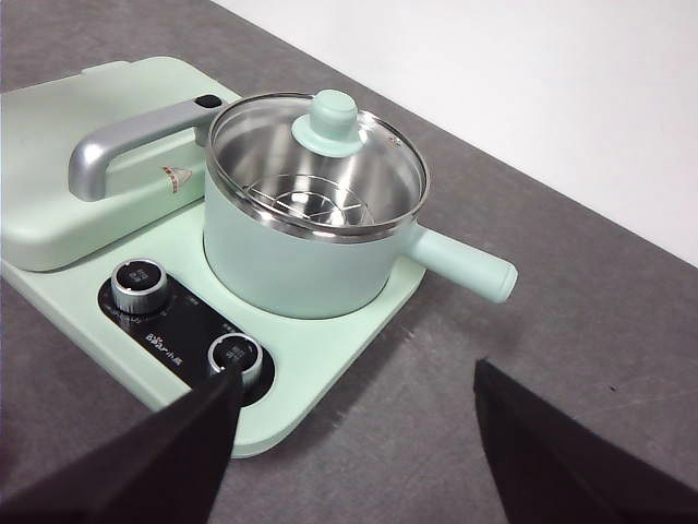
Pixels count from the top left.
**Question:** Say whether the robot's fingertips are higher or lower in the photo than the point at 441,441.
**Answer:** higher

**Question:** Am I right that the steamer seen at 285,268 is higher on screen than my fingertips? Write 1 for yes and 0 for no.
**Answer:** 1

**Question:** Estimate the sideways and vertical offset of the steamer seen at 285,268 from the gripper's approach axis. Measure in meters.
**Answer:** left by 0.048 meters; down by 0.048 meters

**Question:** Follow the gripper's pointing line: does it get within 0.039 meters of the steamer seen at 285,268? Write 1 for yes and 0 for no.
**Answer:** 0

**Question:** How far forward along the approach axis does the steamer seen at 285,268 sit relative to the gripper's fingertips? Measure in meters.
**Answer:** 0.192 meters

